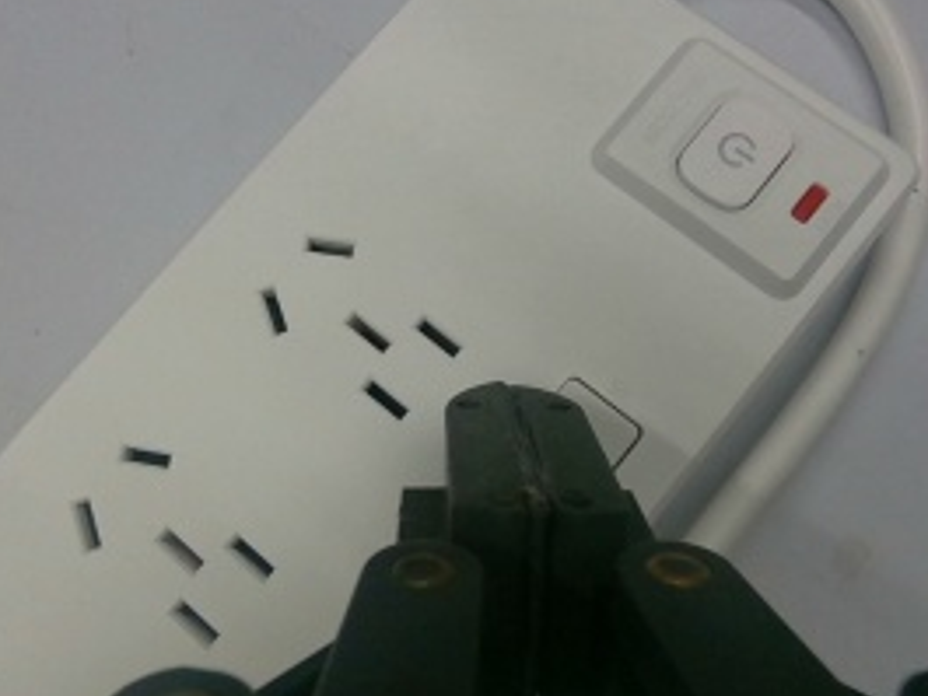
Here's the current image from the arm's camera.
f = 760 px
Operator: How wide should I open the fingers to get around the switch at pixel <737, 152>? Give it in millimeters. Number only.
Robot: 14
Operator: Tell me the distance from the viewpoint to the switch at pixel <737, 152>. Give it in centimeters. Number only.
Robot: 11.8
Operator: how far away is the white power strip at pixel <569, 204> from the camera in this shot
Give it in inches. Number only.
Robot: 4.8
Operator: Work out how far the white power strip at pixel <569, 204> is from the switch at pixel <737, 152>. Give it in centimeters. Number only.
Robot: 2.7
